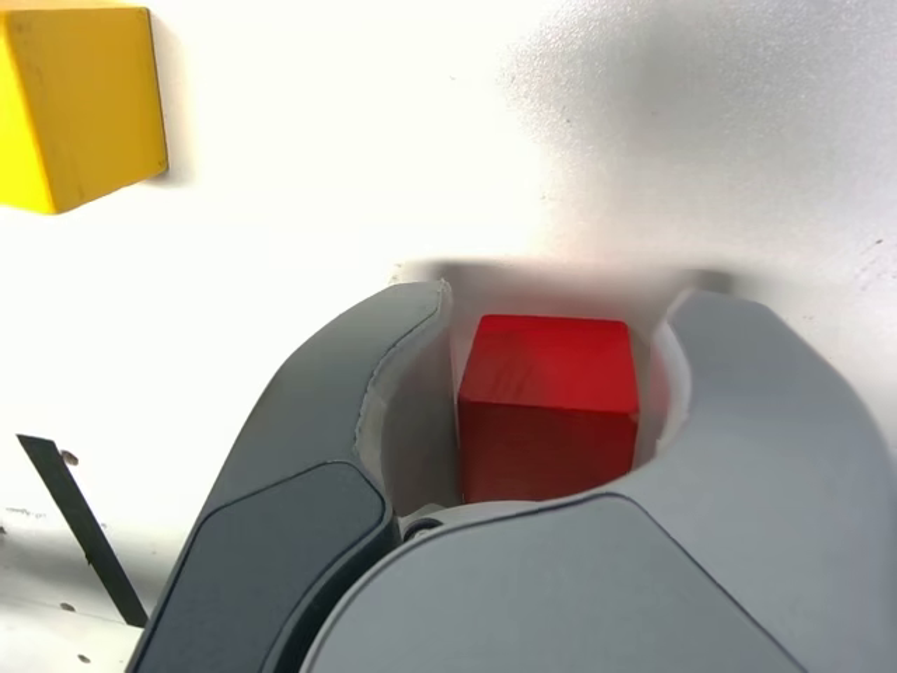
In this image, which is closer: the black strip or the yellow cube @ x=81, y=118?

The yellow cube

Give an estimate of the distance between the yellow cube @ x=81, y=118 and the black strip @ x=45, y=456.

Approximately 0.190 metres

